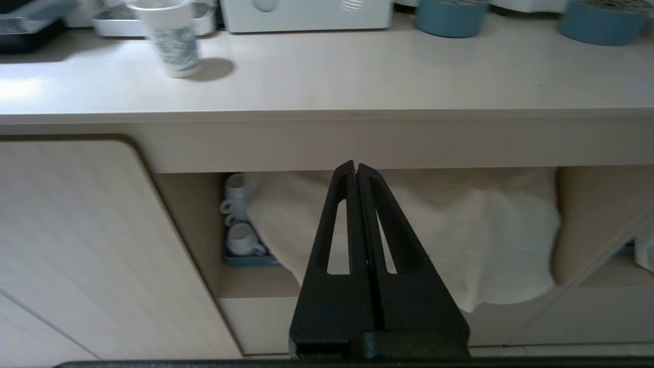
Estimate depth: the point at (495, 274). Looks like 754 mm.
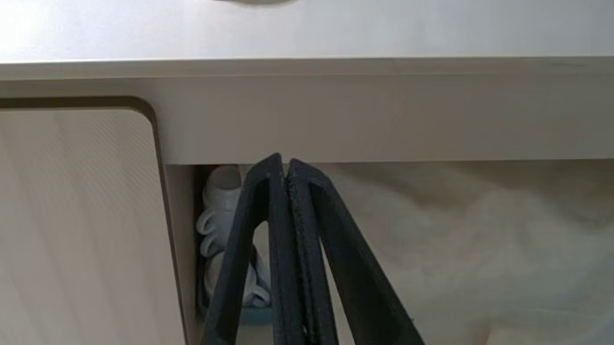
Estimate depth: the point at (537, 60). Looks like 433 mm.
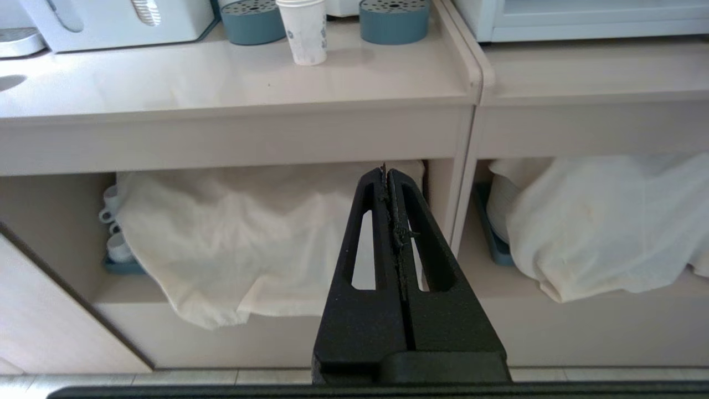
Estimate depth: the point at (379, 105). Looks like 470 mm.
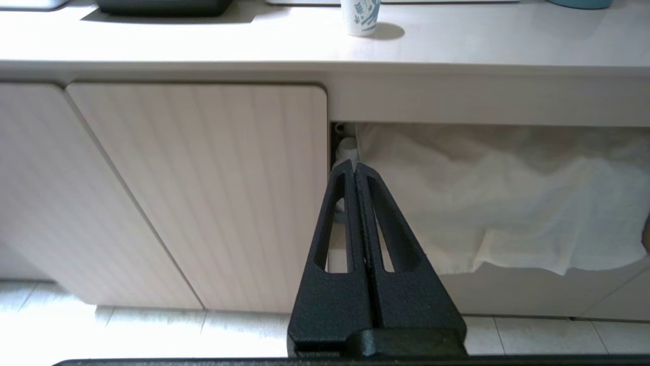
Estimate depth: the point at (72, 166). Looks like 628 mm.
